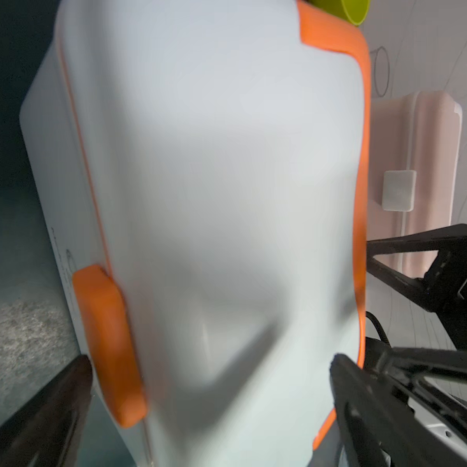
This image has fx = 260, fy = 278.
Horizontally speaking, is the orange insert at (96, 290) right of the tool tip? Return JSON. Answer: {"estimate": false}
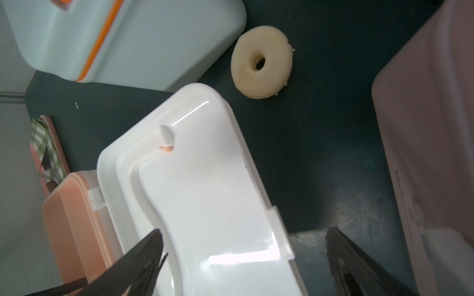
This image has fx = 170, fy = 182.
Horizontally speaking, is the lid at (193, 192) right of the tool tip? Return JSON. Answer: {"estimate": false}
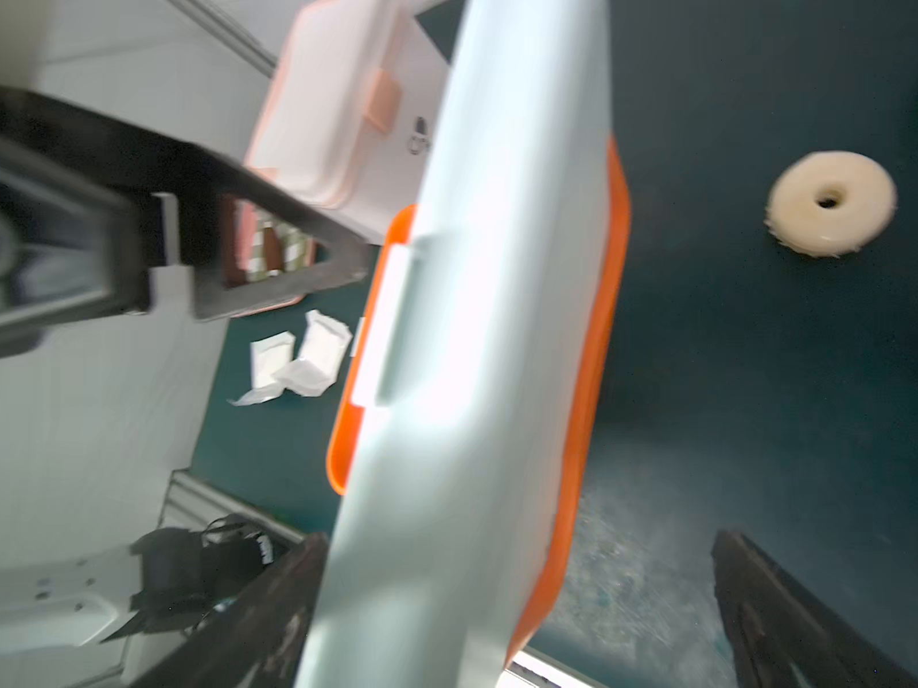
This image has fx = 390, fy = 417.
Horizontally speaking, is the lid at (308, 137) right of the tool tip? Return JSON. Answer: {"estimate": false}
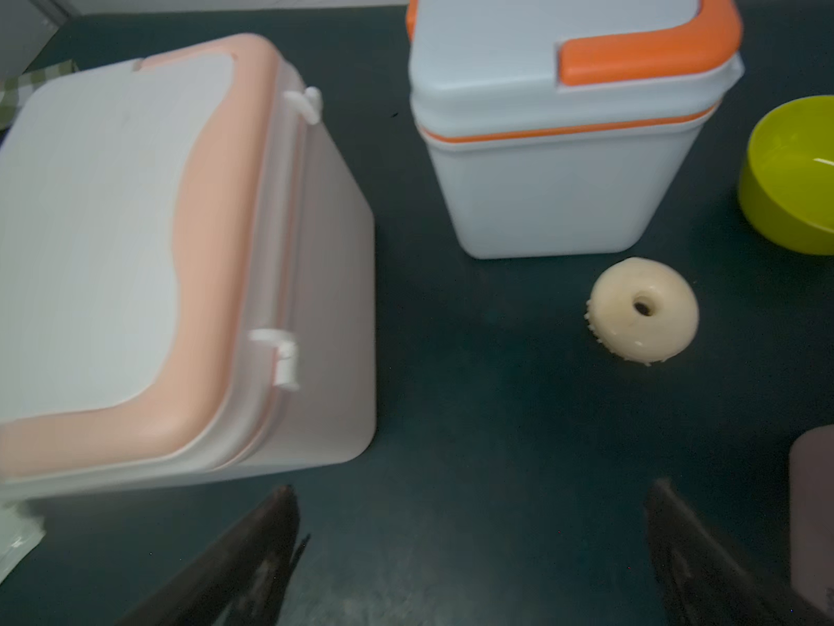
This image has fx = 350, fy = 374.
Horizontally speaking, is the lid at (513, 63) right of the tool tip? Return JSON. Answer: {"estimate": true}
